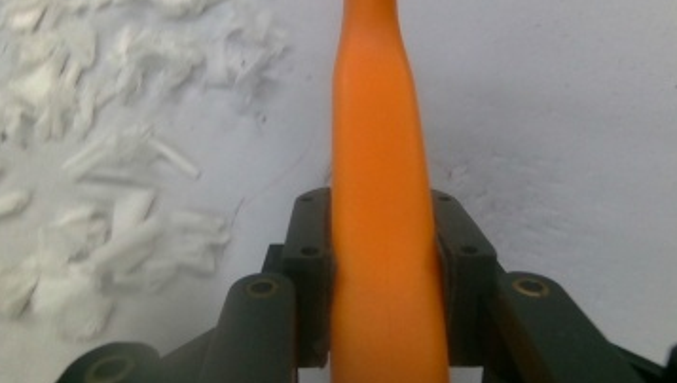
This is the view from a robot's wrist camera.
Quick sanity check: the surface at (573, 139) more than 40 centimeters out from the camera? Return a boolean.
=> false
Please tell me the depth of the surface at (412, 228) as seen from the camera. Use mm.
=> 79 millimeters
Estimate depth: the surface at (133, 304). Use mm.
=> 150 millimeters
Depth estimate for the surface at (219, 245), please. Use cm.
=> 15.9 centimeters
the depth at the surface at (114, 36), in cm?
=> 21.4 centimeters
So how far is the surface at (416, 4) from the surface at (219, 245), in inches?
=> 6.1 inches
